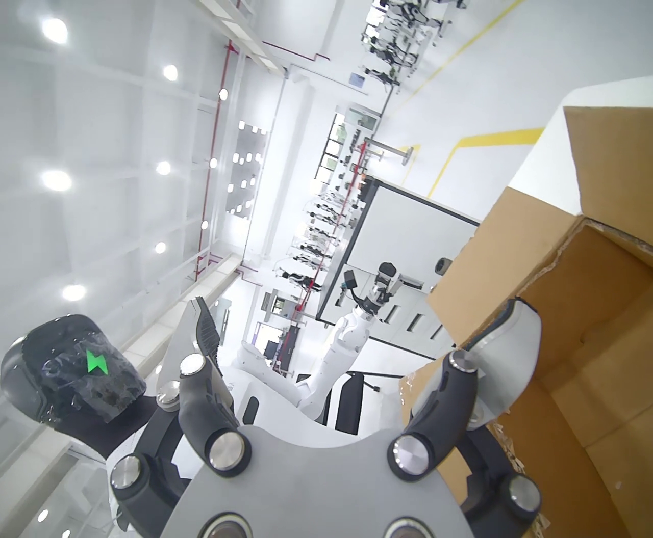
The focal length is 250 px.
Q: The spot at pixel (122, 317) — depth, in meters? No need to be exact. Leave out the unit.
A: 3.61
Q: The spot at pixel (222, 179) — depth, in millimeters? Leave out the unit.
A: 5059
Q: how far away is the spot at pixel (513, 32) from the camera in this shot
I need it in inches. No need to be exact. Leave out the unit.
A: 81
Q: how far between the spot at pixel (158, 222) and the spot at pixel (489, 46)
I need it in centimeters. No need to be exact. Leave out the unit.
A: 479
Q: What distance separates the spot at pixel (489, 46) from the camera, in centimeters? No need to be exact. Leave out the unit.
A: 240
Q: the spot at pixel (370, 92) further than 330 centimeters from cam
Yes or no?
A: yes
